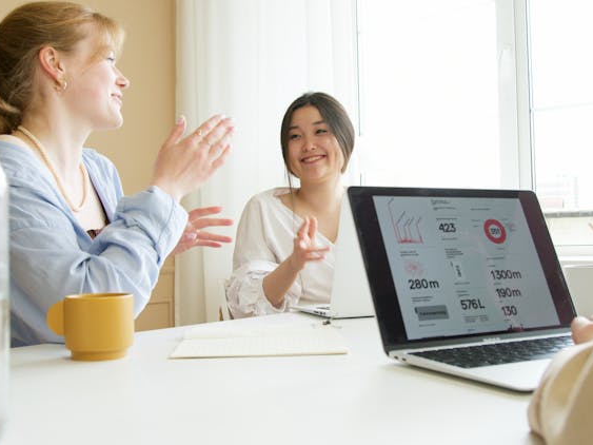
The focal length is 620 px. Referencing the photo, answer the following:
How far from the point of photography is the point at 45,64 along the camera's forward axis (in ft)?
4.51

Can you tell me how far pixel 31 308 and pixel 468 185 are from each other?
2.06m

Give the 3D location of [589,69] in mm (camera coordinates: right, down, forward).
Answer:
(1170, -613, 2449)

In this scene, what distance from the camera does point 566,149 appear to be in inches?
99.6

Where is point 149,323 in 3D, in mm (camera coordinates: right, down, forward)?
(-797, 545, 3397)

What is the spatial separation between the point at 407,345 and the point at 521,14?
2.23m

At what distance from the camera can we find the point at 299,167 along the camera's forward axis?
7.34 feet

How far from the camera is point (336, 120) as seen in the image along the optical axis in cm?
221

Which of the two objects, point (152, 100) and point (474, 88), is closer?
point (474, 88)

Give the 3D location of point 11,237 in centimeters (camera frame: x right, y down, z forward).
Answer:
(-50, 3, 110)

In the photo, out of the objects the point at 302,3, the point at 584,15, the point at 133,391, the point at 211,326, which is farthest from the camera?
the point at 302,3

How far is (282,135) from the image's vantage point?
2.28m

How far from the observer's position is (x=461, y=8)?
9.11ft

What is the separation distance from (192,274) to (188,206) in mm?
373

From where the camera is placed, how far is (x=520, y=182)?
257 centimetres

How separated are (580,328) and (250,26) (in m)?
2.80

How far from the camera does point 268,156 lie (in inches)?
122

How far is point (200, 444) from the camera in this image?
50 cm

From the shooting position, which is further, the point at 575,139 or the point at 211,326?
the point at 575,139

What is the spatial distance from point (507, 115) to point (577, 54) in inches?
14.1

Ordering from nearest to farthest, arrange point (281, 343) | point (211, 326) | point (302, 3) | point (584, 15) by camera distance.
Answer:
point (281, 343) → point (211, 326) → point (584, 15) → point (302, 3)

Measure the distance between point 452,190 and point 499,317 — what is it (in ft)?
0.65

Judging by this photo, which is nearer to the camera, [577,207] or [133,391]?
[133,391]
